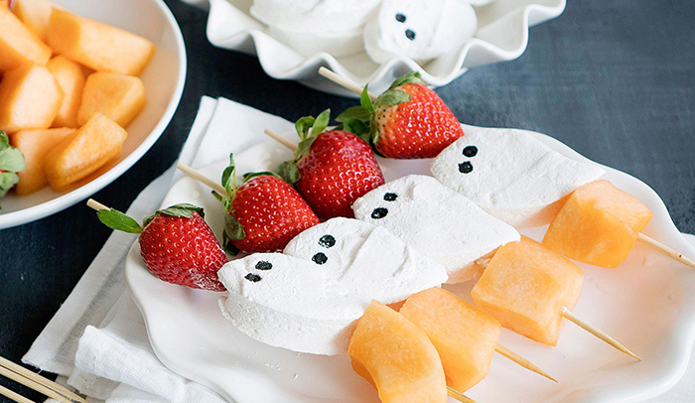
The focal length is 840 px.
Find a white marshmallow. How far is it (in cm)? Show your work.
Pixel: (512, 175)
Endpoints: (433, 161), (596, 179)
Span in the image = √((596 − 433)² + (179 − 161)²) = 164 px
Real span ≈ 5.9 cm
Depth = focal length × real span ÷ span in the image = 840 × 5.9 ÷ 164 = 30.2 cm
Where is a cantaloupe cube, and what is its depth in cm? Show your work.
Pixel: (529, 289)
Endpoints: (483, 273), (574, 305)
Span in the image = √((574 − 483)² + (305 − 273)²) = 96 px
Real span ≈ 3.2 cm
Depth = focal length × real span ÷ span in the image = 840 × 3.2 ÷ 96 = 28.0 cm
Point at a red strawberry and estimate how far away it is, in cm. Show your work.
Pixel: (175, 245)
Endpoints: (99, 209), (223, 286)
Span in the image = √((223 − 99)² + (286 − 209)²) = 146 px
Real span ≈ 4.9 cm
Depth = focal length × real span ÷ span in the image = 840 × 4.9 ÷ 146 = 28.2 cm
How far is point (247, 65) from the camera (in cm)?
39.2
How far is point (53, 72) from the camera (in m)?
0.332
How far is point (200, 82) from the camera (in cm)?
38.8
